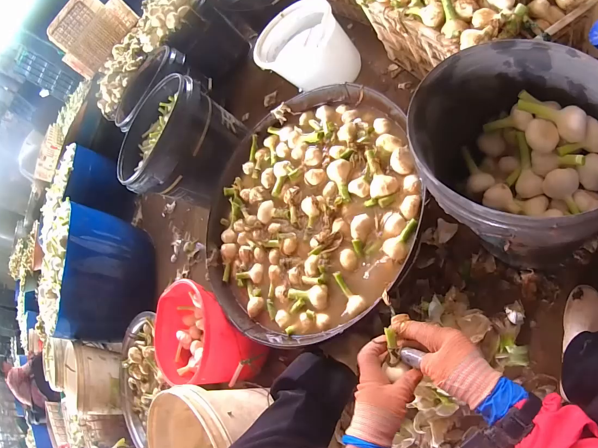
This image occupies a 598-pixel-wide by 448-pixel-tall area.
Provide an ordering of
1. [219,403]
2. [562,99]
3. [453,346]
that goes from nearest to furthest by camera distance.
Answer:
[453,346] < [562,99] < [219,403]

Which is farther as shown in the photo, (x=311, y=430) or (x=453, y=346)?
(x=311, y=430)

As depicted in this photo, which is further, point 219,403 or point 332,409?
point 219,403

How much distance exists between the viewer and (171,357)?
83.8cm

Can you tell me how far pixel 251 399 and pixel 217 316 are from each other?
0.687ft

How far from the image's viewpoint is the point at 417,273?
0.711 metres

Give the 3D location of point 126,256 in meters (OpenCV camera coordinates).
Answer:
(-0.720, 0.113, 1.255)

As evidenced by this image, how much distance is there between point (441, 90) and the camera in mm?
451

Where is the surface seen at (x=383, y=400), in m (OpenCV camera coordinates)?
(0.088, 0.203, 0.342)

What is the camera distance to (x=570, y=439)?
0.196m

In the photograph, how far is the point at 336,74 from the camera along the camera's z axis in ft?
3.028

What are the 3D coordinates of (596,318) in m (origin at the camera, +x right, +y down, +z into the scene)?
(0.538, 0.171, 0.422)

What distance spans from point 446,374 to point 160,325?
788mm

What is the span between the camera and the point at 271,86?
55.00 inches

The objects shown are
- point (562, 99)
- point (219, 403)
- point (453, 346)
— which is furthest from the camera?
point (219, 403)

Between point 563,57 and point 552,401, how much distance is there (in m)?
0.468

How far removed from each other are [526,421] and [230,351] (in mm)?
634

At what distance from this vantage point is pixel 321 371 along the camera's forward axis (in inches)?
22.55

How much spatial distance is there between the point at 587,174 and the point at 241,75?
145.3 cm

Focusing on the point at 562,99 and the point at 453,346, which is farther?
the point at 562,99

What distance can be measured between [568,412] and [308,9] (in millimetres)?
1131

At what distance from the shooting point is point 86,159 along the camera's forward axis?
1.658m

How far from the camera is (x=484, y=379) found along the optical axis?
11.69 inches
